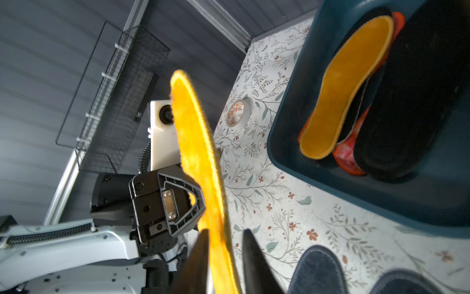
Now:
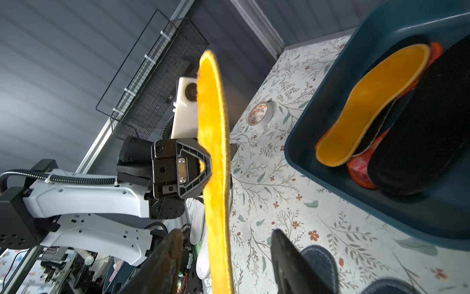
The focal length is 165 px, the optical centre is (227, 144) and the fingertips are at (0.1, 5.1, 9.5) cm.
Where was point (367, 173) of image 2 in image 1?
[354, 160]
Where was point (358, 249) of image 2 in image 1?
[360, 242]
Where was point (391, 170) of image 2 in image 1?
[378, 153]
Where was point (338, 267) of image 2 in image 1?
[342, 266]
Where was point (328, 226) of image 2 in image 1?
[325, 222]
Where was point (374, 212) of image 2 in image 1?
[365, 204]
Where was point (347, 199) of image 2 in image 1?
[337, 193]
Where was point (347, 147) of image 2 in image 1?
[329, 135]
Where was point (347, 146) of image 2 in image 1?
[329, 134]
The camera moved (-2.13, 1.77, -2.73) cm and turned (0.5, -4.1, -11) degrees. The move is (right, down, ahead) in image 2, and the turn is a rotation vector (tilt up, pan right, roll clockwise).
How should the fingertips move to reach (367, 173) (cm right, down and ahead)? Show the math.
In image 1: (354, 160)
Lens distortion: small
Corrected for the turn = (354, 160) rotated by (-0.5, 4.1, 11) degrees = (368, 189)
Disparity in y = 189 - 173 = 16 px
Pixels from centre = 189 - 144 = 45 px
Depth = (focal length · move down - pixels from centre · move ahead) / disparity = (165 · 1.77 - 45 · (-2.73)) / 16 = (292.05 - (-122.85)) / 16 = 414.9 / 16 = 25.9 cm
Right of the camera ≈ 22.0 cm
Down from the camera ≈ 4.3 cm
From the fingertips = (right, down, depth) - fingertips = (22.0, 4.3, 25.9) - (0.1, 5.1, 9.5) = (21.9, -0.8, 16.4) cm
Between the fingers? no
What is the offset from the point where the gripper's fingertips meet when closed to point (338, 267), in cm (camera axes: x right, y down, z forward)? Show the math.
In image 1: (342, 266)
Lens distortion: small
Corrected for the turn = (342, 266) rotated by (-0.5, 4.1, 11) degrees = (334, 296)
Disparity in y = 296 - 267 = 29 px
Pixels from centre = 296 - 144 = 152 px
Depth = (focal length · move down - pixels from centre · move ahead) / disparity = (165 · 1.77 - 152 · (-2.73)) / 29 = (292.05 - (-414.96)) / 29 = 707.01 / 29 = 24.4 cm
Right of the camera ≈ 16.4 cm
Down from the camera ≈ 17.1 cm
From the fingertips = (right, down, depth) - fingertips = (16.4, 17.1, 24.4) - (0.1, 5.1, 9.5) = (16.3, 12.0, 14.9) cm
Between the fingers? no
